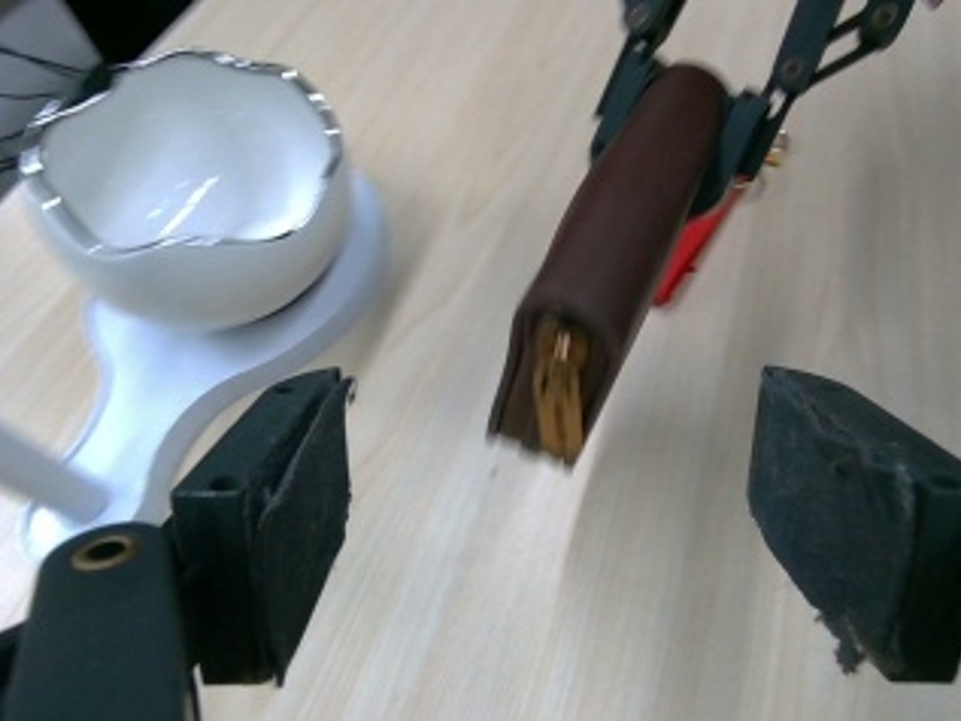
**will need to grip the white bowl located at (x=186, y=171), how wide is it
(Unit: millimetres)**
124 millimetres or so.

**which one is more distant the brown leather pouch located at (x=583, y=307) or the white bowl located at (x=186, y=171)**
The white bowl.

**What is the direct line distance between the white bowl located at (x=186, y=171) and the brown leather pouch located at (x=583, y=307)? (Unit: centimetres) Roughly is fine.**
About 27 centimetres.

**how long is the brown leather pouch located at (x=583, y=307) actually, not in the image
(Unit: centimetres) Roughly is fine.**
11 centimetres or so.

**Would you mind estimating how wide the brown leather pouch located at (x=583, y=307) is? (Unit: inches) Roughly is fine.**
About 1 inch, judging by the image.

